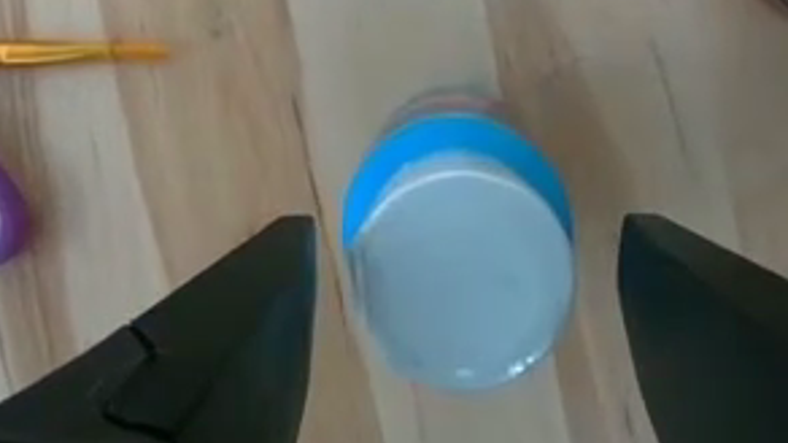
The distance from the camera to the blue pot at 457,241 is 103 mm.
The physical width of the blue pot at 457,241 comes out to 27 mm.
